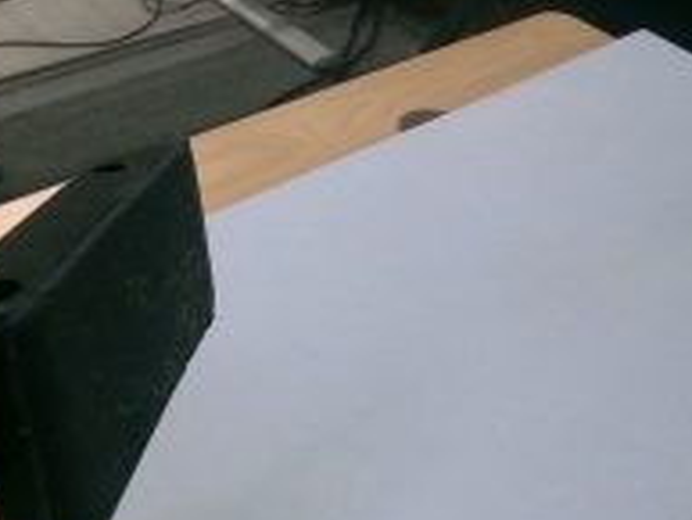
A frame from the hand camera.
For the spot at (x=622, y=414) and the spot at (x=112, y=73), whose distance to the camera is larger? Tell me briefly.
The spot at (x=112, y=73) is the more distant one.
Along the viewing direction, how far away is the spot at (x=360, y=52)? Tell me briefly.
Maybe 6.6 ft.
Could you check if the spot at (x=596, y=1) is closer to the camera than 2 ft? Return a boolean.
False
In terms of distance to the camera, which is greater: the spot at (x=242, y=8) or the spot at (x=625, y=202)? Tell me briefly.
The farther one is the spot at (x=242, y=8).
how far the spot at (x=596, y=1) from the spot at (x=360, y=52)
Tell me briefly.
I get 2.2 ft.
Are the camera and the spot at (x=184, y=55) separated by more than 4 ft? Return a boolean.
True
